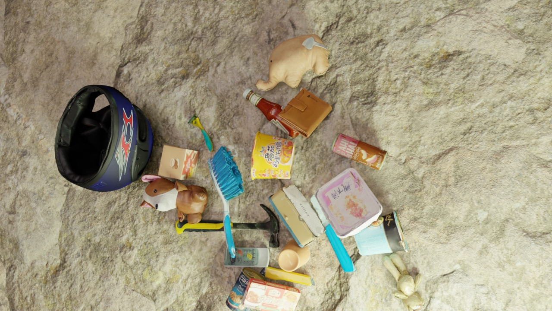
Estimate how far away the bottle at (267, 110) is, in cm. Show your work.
Endpoints: (246, 88), (298, 135)
Actual size ≈ 20.3 cm
Size in pixels = √((298 - 246)² + (135 - 88)²) = 70 px
Focal length ≈ 400 px
Depth = focal length · actual size / size in pixels = 400 · 20.3 / 70 = 116.0 cm
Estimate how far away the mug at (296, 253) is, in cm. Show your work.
Endpoints: (307, 245), (291, 271)
Actual size ≈ 8.3 cm
Size in pixels = √((307 - 291)² + (271 - 245)²) = 31 px
Depth = focal length · actual size / size in pixels = 400 · 8.3 / 31 = 107.1 cm
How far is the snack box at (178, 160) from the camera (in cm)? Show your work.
Endpoints: (160, 159), (196, 166)
Actual size ≈ 10.9 cm
Size in pixels = √((196 - 160)² + (166 - 159)²) = 37 px
Depth = focal length · actual size / size in pixels = 400 · 10.9 / 37 = 117.8 cm
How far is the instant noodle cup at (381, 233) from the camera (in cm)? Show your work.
Endpoints: (356, 245), (402, 230)
Actual size ≈ 12.7 cm
Size in pixels = √((402 - 356)² + (245 - 230)²) = 48 px
Depth = focal length · actual size / size in pixels = 400 · 12.7 / 48 = 105.8 cm
